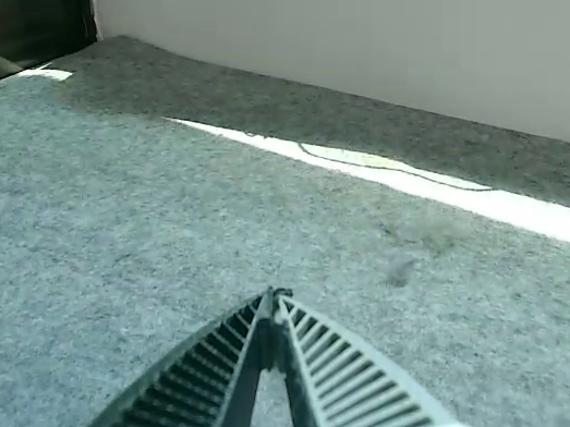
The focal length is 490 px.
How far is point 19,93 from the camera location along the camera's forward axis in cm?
46.7

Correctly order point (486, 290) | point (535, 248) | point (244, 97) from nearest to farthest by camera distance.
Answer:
point (486, 290), point (535, 248), point (244, 97)

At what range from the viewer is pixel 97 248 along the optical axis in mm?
304

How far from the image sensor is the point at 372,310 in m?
0.27

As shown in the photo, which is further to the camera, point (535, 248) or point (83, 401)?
point (535, 248)

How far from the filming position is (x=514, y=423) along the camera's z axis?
0.712 ft

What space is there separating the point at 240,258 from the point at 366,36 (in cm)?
26.1

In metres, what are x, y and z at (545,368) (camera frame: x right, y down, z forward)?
(0.129, 0.077, 0.238)

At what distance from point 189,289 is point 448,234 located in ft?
0.55

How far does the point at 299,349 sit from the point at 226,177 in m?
0.27

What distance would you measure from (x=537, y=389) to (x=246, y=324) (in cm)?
18.0

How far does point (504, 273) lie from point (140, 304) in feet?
0.69

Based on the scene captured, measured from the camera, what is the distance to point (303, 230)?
0.32 metres

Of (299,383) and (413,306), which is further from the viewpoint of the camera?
(413,306)

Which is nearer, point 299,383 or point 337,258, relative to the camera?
point 299,383

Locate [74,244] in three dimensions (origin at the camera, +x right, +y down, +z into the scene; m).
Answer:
(-0.129, 0.019, 0.308)

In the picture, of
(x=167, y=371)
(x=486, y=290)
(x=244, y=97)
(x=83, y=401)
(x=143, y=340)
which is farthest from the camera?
(x=244, y=97)

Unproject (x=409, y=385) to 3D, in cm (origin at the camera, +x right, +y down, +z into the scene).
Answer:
(2.3, 3.2, 9.0)

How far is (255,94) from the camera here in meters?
0.48

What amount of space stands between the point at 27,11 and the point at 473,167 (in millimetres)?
484

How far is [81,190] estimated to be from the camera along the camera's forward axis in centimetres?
35.2

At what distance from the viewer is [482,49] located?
1.344 feet

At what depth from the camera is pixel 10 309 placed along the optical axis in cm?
26.7
